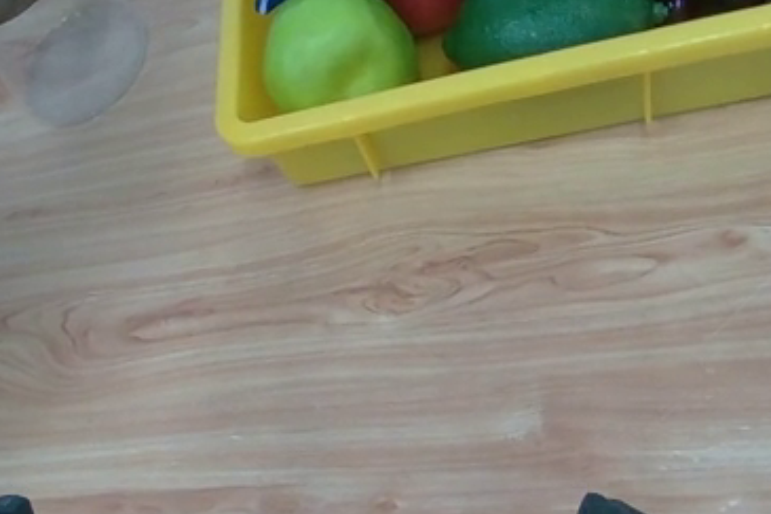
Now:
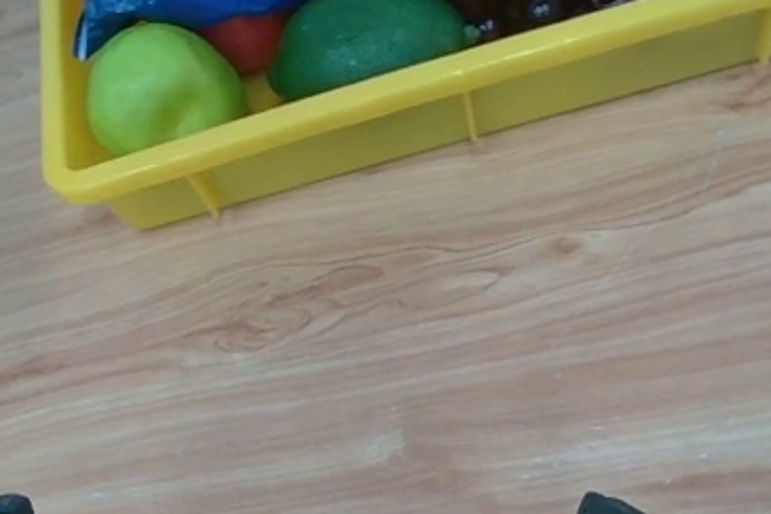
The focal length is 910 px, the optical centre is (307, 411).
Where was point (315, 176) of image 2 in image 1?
[479, 146]
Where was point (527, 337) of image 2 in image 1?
[680, 328]
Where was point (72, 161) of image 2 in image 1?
[243, 113]
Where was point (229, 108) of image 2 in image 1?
[401, 71]
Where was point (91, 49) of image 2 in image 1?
[273, 3]
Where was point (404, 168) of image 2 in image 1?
[571, 144]
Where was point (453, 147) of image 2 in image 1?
[624, 126]
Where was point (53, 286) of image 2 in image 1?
[210, 233]
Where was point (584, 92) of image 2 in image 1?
out of view
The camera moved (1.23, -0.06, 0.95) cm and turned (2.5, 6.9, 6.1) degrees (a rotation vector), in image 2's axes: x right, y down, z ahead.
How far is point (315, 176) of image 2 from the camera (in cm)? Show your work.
Same point in image 1: (479, 146)
Lens distortion: small
Corrected for the turn = (479, 146) rotated by (-2.5, -6.9, -6.1) degrees = (340, 181)
Shift in x = 340 - 315 = 25 px
Pixels from centre = 340 - 307 = 33 px
Depth = (focal length * move right - pixels from centre * move ahead) / shift = (910 * 1.23 - 33 * 0.95) / 25 = (1119.3 - 31.35) / 25 = 1087.95 / 25 = 43.5 cm
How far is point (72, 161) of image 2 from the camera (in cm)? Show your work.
Same point in image 1: (243, 113)
Lens distortion: small
Corrected for the turn = (243, 113) rotated by (-2.5, -6.9, -6.1) degrees = (104, 166)
Shift in x = 104 - 72 = 32 px
Pixels from centre = 104 - 307 = -203 px
Depth = (focal length * move right - pixels from centre * move ahead) / shift = (910 * 1.23 - (-203) * 0.95) / 32 = (1119.3 - (-192.85)) / 32 = 1312.15 / 32 = 41.0 cm
